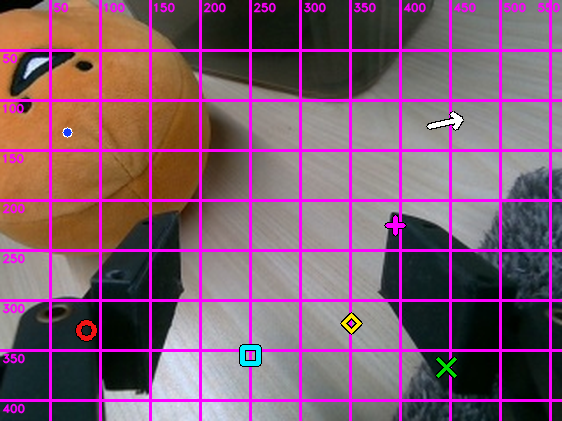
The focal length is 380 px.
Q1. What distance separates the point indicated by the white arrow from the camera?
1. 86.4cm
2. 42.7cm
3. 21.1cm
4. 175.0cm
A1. 3.

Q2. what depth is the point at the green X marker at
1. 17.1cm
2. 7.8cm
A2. 2.

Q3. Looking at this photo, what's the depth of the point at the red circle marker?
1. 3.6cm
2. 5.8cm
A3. 2.

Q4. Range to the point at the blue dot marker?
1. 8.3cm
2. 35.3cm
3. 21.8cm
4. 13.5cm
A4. 4.

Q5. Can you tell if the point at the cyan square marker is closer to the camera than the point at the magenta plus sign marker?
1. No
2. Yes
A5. 1.

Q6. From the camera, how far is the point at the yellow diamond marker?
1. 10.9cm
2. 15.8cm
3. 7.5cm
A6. 2.

